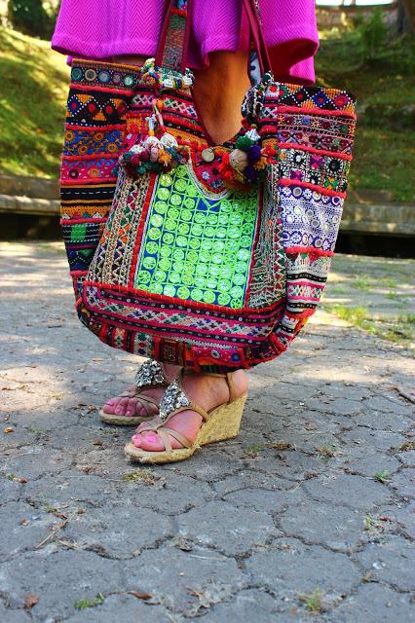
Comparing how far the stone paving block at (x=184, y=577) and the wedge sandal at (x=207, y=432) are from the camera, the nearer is the stone paving block.
